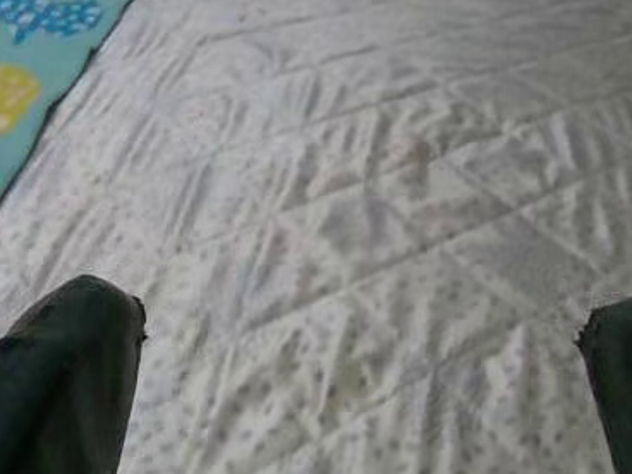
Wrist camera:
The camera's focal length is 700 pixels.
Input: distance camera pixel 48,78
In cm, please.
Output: 70.9 cm
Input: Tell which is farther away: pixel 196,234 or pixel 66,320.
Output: pixel 196,234
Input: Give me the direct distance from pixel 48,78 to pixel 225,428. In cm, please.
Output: 44.1 cm
